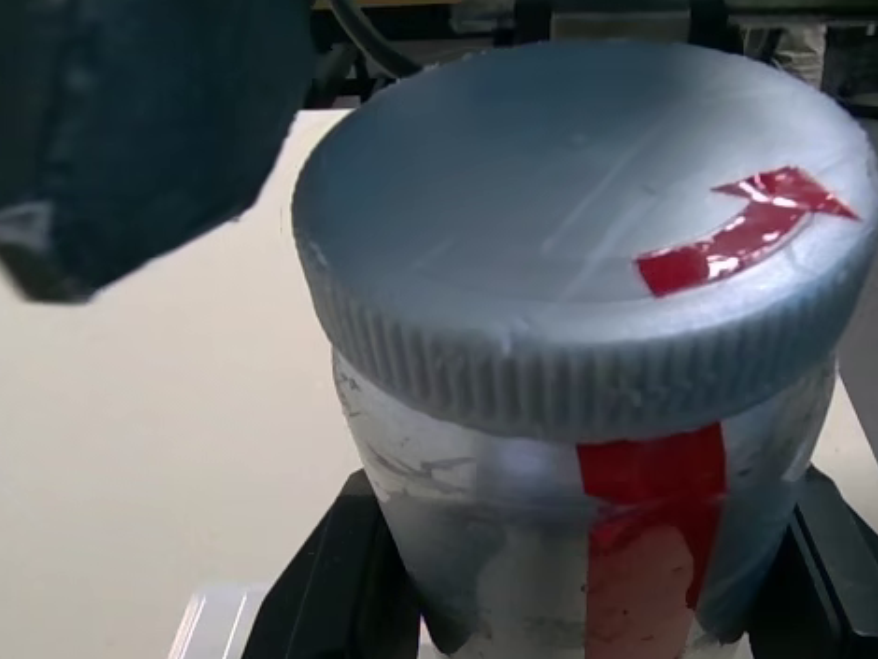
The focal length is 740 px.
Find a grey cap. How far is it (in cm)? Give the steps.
Position in the image: (527, 254)
Edges: (297, 242), (873, 242)
Apparent size = 873 - 297 = 576 px
Physical size ≈ 5.4 cm
Depth = focal length × physical size / apparent size = 740 × 5.4 / 576 = 6.9 cm
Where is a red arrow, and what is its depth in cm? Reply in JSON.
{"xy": [779, 195], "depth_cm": 6.8}
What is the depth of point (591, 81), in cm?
8.2
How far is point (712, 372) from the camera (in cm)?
6.2
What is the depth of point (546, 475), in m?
0.071
